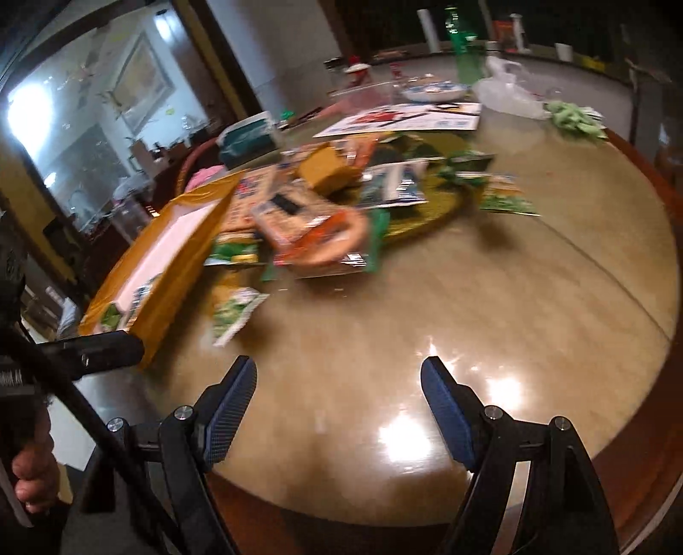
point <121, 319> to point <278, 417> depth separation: 108 mm
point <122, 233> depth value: 455 mm
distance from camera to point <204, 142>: 1260 mm
